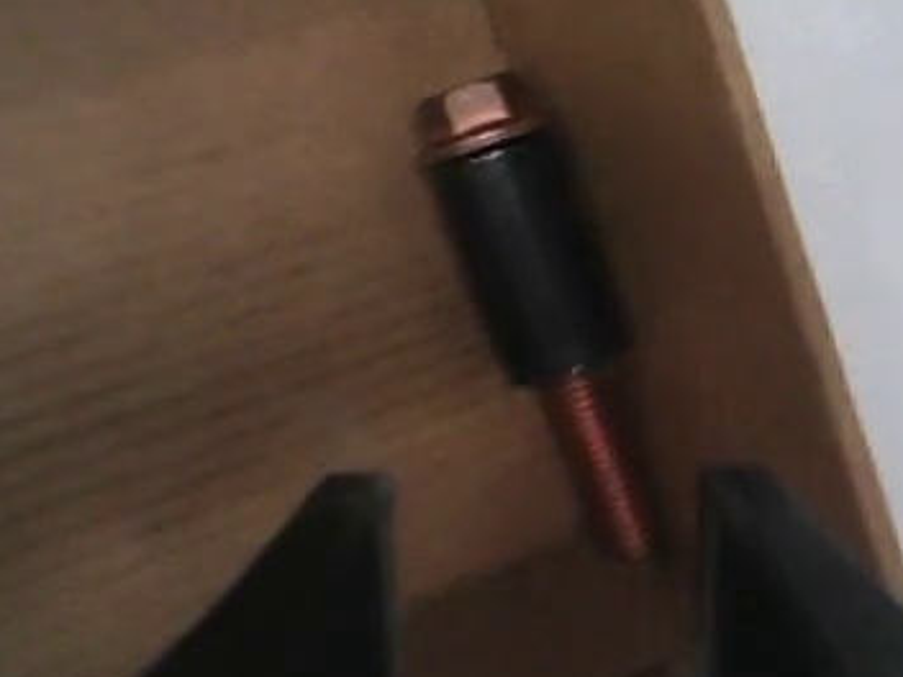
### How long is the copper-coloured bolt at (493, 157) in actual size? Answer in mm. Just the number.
71

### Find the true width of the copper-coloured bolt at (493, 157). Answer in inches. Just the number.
0.7

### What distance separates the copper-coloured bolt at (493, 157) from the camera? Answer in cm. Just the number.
16.8

